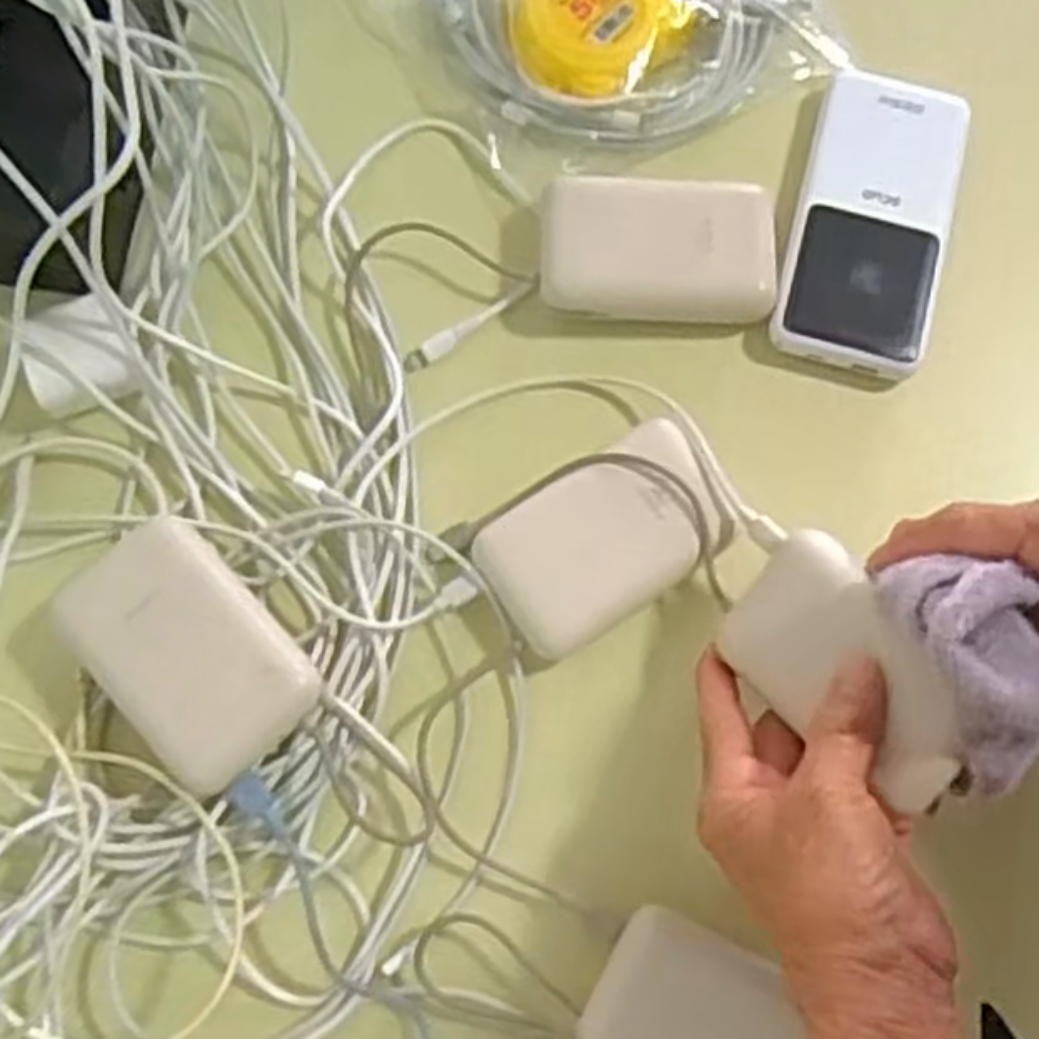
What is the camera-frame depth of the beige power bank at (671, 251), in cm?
52.1
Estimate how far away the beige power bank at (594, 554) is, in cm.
49.0
